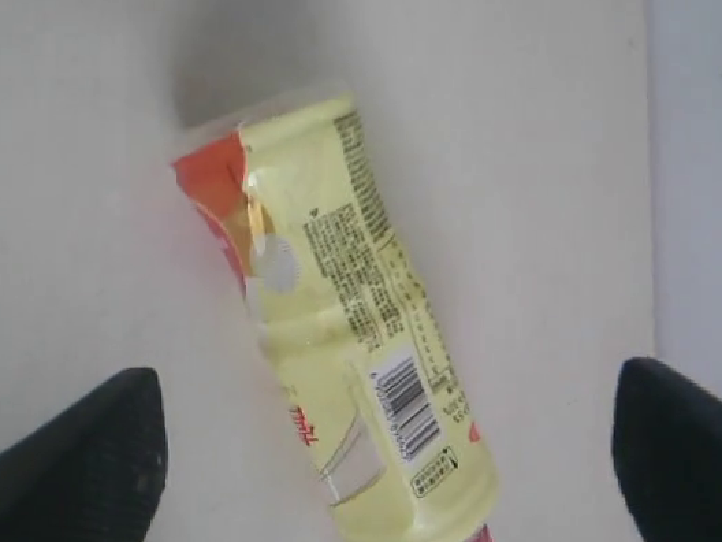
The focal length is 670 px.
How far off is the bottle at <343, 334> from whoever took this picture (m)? Close to 0.216 m.
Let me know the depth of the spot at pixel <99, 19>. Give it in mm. It's roughly 238 mm from the lens.
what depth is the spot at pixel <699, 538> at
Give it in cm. 9.5 cm from the camera.
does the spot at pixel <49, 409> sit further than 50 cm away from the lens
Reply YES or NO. NO
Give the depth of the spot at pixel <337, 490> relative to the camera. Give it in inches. Looks like 9.3 in.
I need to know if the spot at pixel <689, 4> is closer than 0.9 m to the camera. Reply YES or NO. YES
